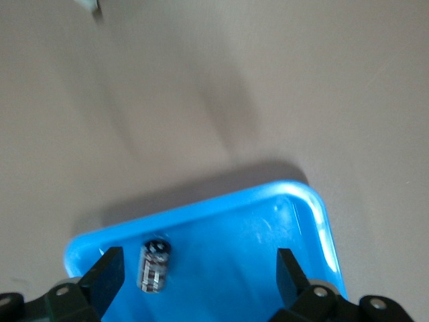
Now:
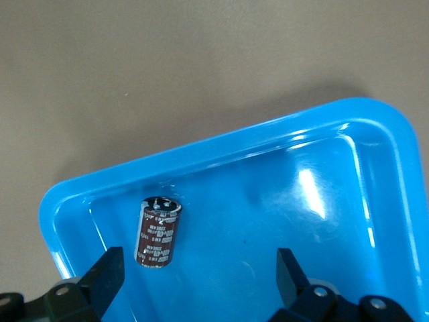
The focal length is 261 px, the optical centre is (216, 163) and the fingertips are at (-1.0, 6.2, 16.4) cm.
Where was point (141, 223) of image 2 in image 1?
[141, 262]
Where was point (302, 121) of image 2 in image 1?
[251, 196]
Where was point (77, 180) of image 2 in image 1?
[90, 233]
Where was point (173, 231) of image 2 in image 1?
[166, 267]
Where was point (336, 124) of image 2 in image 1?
[276, 195]
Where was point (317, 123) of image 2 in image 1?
[262, 195]
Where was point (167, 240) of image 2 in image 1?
[162, 274]
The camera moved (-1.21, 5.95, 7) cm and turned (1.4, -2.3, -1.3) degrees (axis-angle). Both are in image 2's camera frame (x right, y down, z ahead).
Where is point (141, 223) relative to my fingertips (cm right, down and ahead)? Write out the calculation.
Match in image 1: (141, 262)
Lens distortion: small
Corrected for the turn = (141, 262) rotated by (-1.4, 2.3, 1.3) degrees = (149, 267)
Parallax in y = 267 − 223 = 44 px
Pixels from centre = 267 − 163 = 104 px
Depth = (focal length × move down − pixels from centre × move ahead) ÷ parallax = (261 × 5.95 − 104 × 7) ÷ 44 = (1552.95 − 728) ÷ 44 = 824.95 ÷ 44 = 18.7 cm
Right of the camera = (x − centre x) × depth ÷ focal length = (141 − 216) × 18.7 ÷ 261 = -5.4 cm
Down from the camera = (y − centre y) × depth ÷ focal length = (223 − 163) × 18.7 ÷ 261 = 4.3 cm
From the fingertips = (right, down, depth) − fingertips = (-5.4, 4.3, 18.7) − (-1.0, 6.2, 16.4) = (-4.4, -1.9, 2.3) cm
Between the fingers? no
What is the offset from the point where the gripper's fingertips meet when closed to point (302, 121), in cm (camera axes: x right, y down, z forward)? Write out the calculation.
Match in image 1: (251, 196)
Lens distortion: small
Corrected for the turn = (251, 196) rotated by (-1.4, 2.3, 1.3) degrees = (261, 204)
Parallax in y = 204 − 121 = 83 px
Pixels from centre = 204 − 163 = 41 px
Depth = (focal length × move down − pixels from centre × move ahead) ÷ parallax = (261 × 5.95 − 41 × 7) ÷ 83 = (1552.95 − 287) ÷ 83 = 1265.95 ÷ 83 = 15.3 cm
Right of the camera = (x − centre x) × depth ÷ focal length = (302 − 216) × 15.3 ÷ 261 = 5.0 cm
Down from the camera = (y − centre y) × depth ÷ focal length = (121 − 163) × 15.3 ÷ 261 = -2.5 cm
From the fingertips = (right, down, depth) − fingertips = (5.0, -2.5, 15.3) − (-1.0, 6.2, 16.4) = (6.0, -8.7, -1.1) cm
Between the fingers? no
